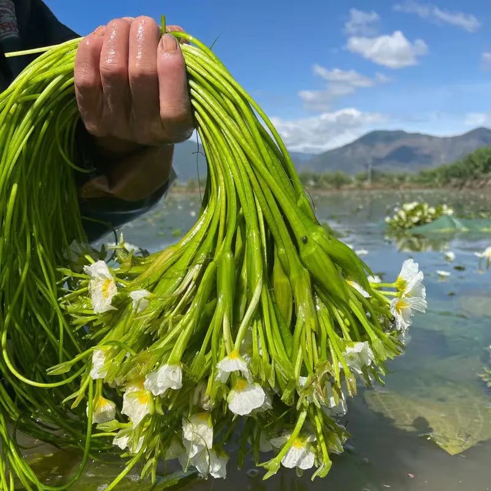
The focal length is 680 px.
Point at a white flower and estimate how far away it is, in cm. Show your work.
Location: (100, 286)
Edge pixels: (97, 261), (105, 311)
Apparent size = √((105 - 97)² + (311 - 261)²) = 51 px
Physical size ≈ 3.7 cm
Depth = focal length · physical size / apparent size = 680 · 3.7 / 51 = 49.3 cm
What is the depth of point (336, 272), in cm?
48.5
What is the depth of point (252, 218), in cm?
49.9
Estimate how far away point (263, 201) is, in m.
0.502
